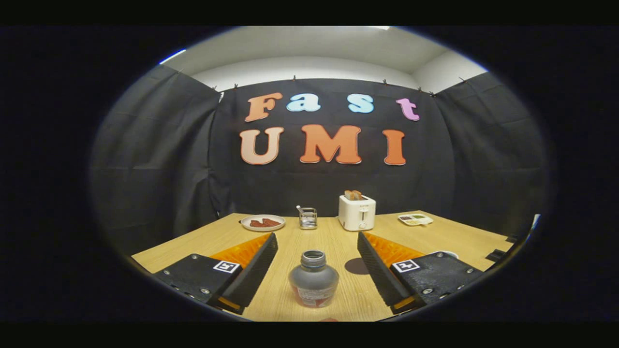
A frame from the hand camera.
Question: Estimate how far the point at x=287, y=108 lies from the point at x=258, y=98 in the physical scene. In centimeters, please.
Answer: About 22.0 centimeters, straight-line.

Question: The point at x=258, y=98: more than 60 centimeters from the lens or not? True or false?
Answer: True

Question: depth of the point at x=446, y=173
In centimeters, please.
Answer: It's 75.4 centimeters away.

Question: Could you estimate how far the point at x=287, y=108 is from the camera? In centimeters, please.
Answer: Maybe 80.3 centimeters.

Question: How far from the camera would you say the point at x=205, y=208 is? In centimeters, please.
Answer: Approximately 76.7 centimeters.

